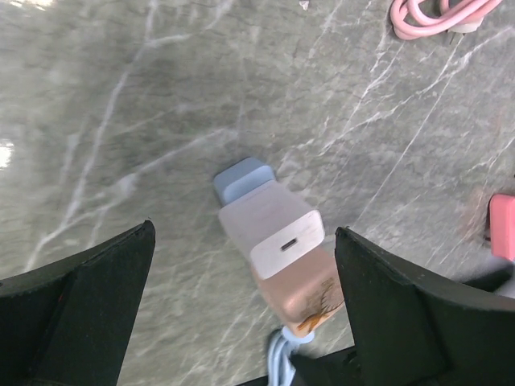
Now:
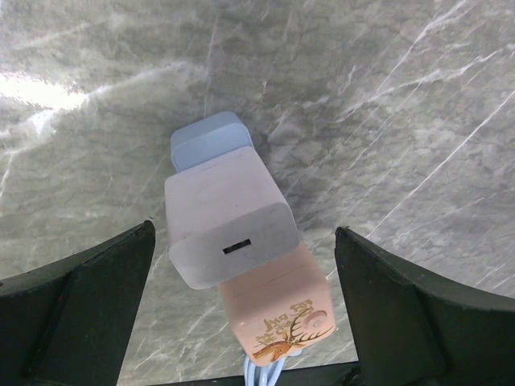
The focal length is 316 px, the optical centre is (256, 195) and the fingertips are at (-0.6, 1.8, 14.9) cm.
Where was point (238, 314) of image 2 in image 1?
[287, 295]
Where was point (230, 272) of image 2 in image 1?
[285, 263]
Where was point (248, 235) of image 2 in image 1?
[295, 235]
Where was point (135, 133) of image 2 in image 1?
[189, 181]
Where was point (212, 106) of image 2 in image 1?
[239, 155]
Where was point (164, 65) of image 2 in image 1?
[210, 132]
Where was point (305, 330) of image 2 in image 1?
[329, 302]
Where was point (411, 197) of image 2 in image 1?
[373, 201]
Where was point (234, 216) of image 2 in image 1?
[288, 223]
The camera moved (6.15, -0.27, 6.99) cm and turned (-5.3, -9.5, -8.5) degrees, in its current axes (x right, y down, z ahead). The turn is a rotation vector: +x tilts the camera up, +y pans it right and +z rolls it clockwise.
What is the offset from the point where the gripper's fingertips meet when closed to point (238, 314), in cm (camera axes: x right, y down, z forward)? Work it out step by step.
Same point in image 1: (287, 295)
Lens distortion: small
Without the rotation = (287, 295) rotated by (5.3, 9.5, 8.5) degrees = (326, 273)
Disparity in x = 326 - 238 = 88 px
Pixels from centre = 326 - 256 = 70 px
Depth = (focal length * move right - pixels from centre * move ahead) / disparity = (316 * 6.15 - 70 * 6.99) / 88 = (1943.4 - 489.3) / 88 = 1454.1 / 88 = 16.5 cm
Right of the camera = (x - centre x) * depth / focal length = (238 - 256) * 16.5 / 316 = -0.9 cm
Down from the camera = (y - centre y) * depth / focal length = (314 - 195) * 16.5 / 316 = 6.2 cm
Offset = (right, down, depth) - fingertips = (-0.9, 6.2, 16.5) - (-0.6, 1.8, 14.9) = (-0.3, 4.4, 1.6) cm
Between the fingers? no
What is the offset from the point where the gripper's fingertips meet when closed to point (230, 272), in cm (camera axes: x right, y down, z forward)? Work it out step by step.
Same point in image 1: (285, 263)
Lens distortion: small
Without the rotation = (285, 263) rotated by (5.3, 9.5, 8.5) degrees = (330, 242)
Disparity in x = 330 - 230 = 100 px
Pixels from centre = 330 - 256 = 74 px
Depth = (focal length * move right - pixels from centre * move ahead) / disparity = (316 * 6.15 - 74 * 6.99) / 100 = (1943.4 - 517.26) / 100 = 1426.14 / 100 = 14.3 cm
Right of the camera = (x - centre x) * depth / focal length = (230 - 256) * 14.3 / 316 = -1.2 cm
Down from the camera = (y - centre y) * depth / focal length = (272 - 195) * 14.3 / 316 = 3.5 cm
Offset = (right, down, depth) - fingertips = (-1.2, 3.5, 14.3) - (-0.6, 1.8, 14.9) = (-0.6, 1.7, -0.6) cm
Between the fingers? yes
